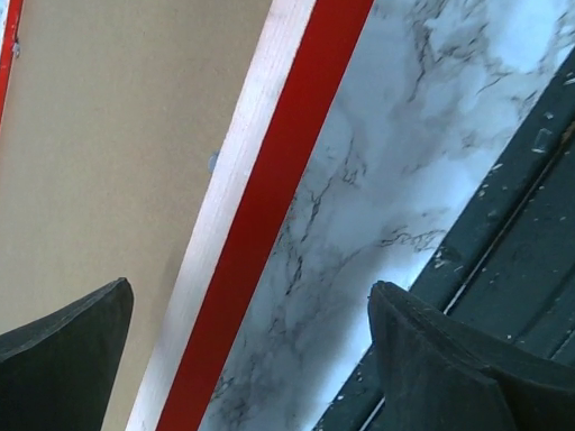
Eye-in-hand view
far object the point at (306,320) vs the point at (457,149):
The point at (306,320)
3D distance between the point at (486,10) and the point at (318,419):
11.2 inches
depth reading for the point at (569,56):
9.6 inches
